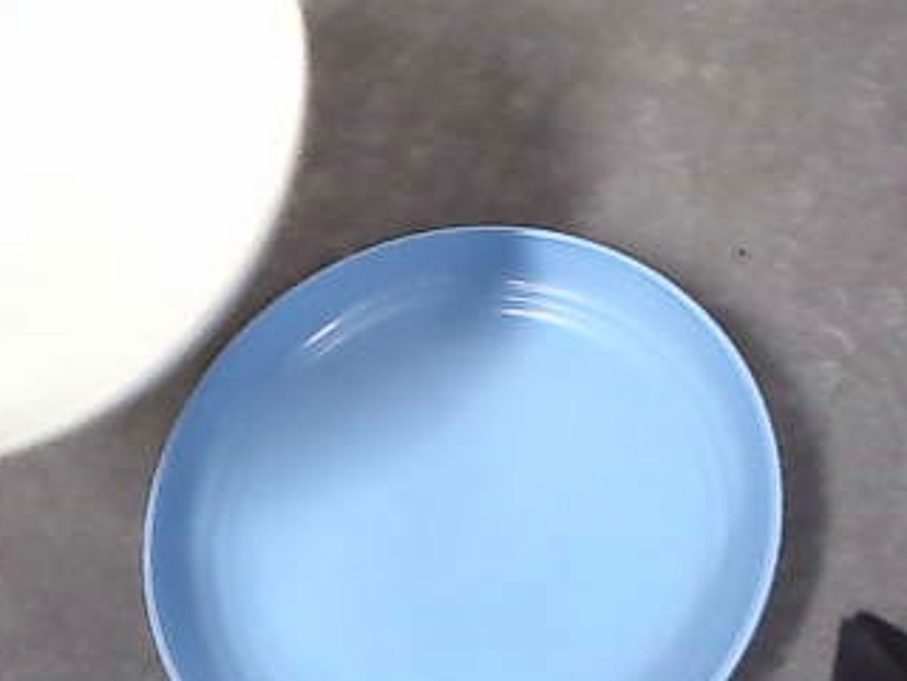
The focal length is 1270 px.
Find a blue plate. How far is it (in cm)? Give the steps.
Position in the image: (463, 526)
Edges: (145, 533), (783, 533)
Apparent span = 783 - 145 = 638 px
Physical span ≈ 19.7 cm
Depth = focal length × physical span / apparent span = 1270 × 19.7 / 638 = 39.2 cm
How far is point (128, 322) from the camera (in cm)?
36.4
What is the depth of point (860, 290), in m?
0.412
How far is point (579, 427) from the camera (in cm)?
41.1
